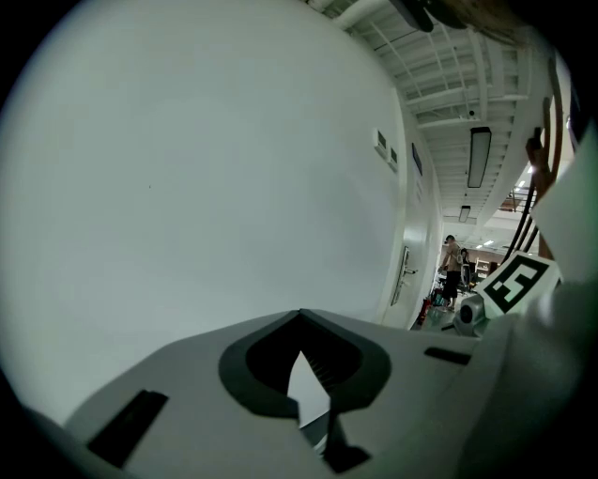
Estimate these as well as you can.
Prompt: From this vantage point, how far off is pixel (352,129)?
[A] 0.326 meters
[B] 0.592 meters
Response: A

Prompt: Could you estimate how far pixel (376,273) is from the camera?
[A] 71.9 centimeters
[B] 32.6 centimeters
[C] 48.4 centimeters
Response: C

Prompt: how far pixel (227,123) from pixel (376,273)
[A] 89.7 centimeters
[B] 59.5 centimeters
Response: B

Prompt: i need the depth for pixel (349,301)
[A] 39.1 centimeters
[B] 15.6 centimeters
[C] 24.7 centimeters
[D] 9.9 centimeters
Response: A

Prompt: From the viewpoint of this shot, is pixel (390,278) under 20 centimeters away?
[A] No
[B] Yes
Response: A

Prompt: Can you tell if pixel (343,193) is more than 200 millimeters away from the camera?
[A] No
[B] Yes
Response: B

